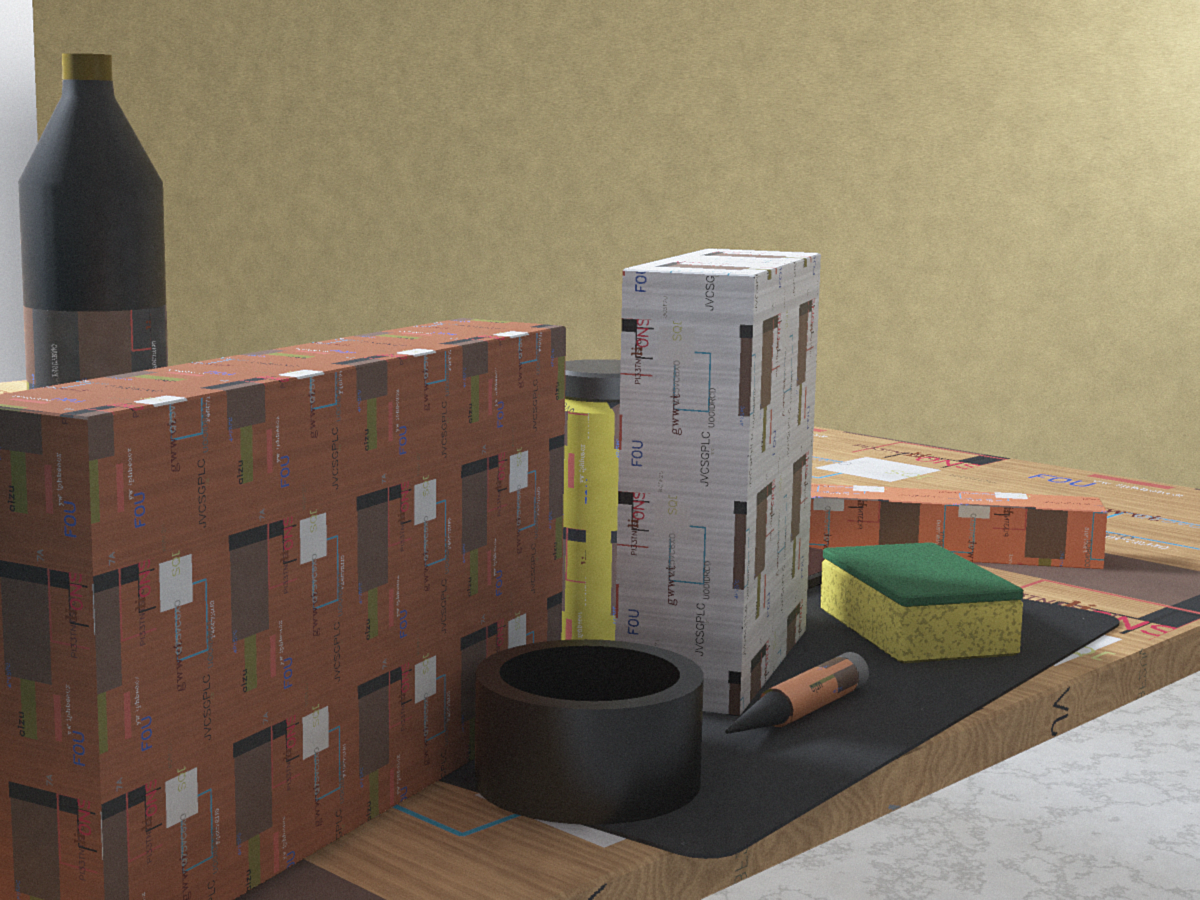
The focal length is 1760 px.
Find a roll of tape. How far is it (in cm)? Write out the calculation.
Pixel: (588, 739)
Opposite edges: (475, 732), (701, 732)
Span in pixels = 701 − 475 = 226 px
Actual span ≈ 9.3 cm
Depth = focal length × actual span / span in pixels = 1760 × 9.3 / 226 = 72.4 cm
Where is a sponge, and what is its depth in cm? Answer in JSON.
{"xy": [922, 602], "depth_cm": 91.4}
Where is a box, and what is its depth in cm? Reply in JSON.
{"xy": [717, 461], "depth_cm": 81.4}
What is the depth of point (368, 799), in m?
0.698
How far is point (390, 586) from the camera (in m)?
0.696
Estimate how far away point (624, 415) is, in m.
0.824
